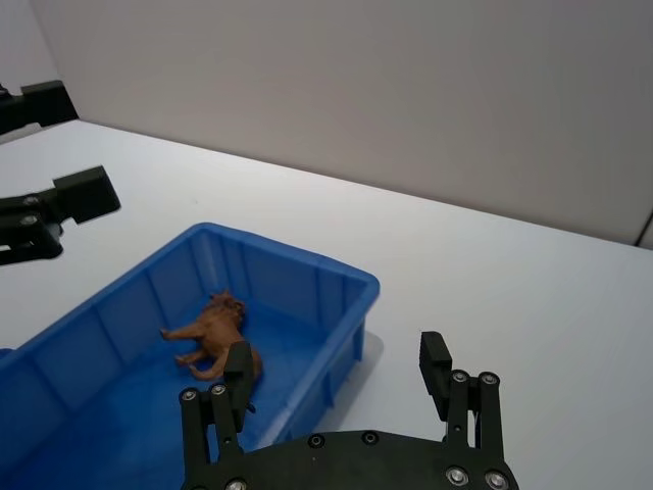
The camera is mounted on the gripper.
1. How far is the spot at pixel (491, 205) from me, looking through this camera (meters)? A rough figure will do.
I'd estimate 0.50 m.
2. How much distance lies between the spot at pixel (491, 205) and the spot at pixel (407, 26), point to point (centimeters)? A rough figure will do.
Straight line: 23 cm.
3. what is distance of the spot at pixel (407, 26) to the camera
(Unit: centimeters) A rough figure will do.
Looks like 43 cm.
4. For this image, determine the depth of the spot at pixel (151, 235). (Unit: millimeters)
Roughly 474 mm.
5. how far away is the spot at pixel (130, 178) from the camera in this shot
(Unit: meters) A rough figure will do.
I'd say 0.59 m.
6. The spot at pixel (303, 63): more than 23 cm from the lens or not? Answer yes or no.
Yes.
